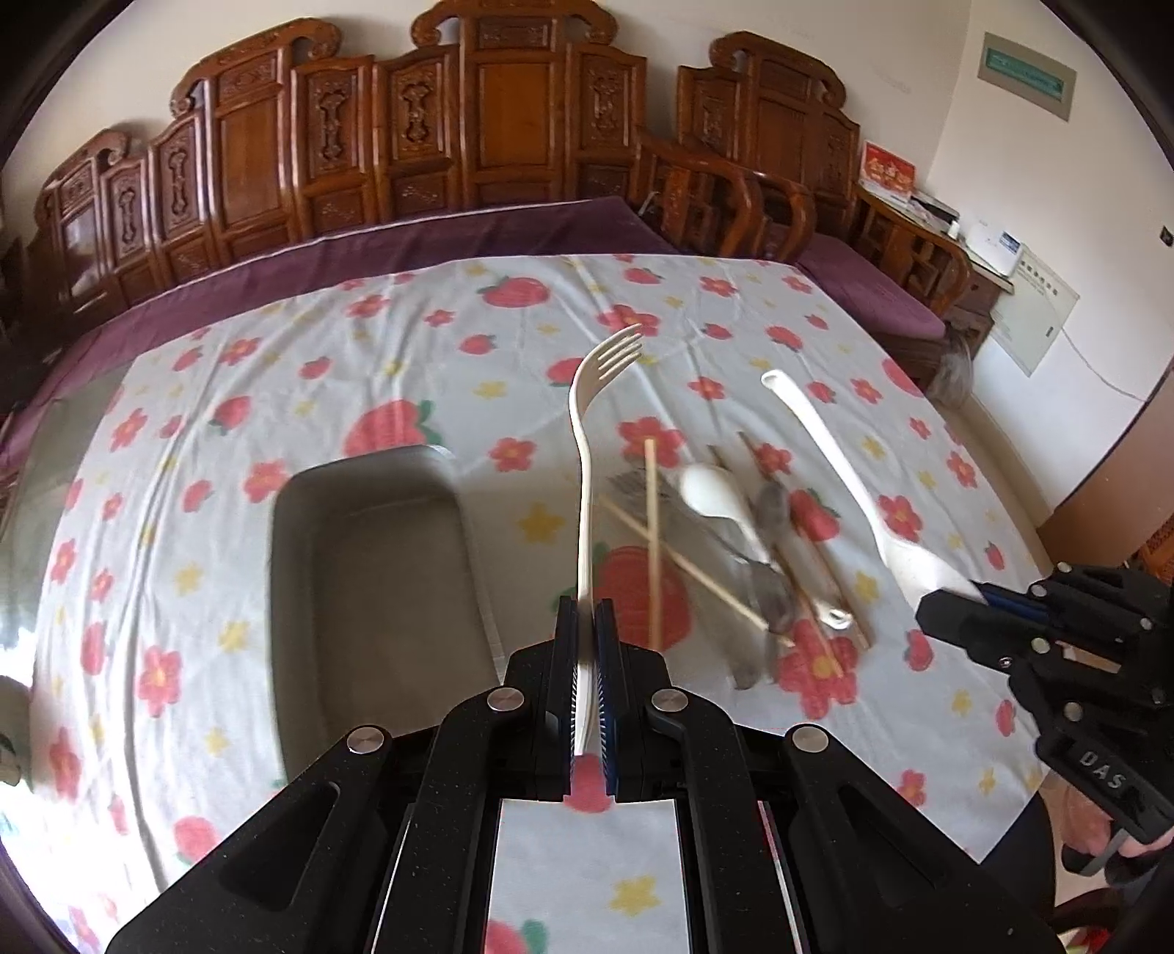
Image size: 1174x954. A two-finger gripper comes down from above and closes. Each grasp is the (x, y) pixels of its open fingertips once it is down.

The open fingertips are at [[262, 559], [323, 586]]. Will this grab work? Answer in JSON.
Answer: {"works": true}

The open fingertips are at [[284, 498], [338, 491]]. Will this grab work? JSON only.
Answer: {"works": false, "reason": "finger_hits_object"}

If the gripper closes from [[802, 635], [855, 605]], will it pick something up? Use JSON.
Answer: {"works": true}

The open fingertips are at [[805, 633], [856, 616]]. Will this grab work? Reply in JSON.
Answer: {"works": true}

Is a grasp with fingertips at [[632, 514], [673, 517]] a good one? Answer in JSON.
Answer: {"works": true}

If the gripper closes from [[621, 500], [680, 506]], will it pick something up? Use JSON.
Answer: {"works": false, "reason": "blocked"}

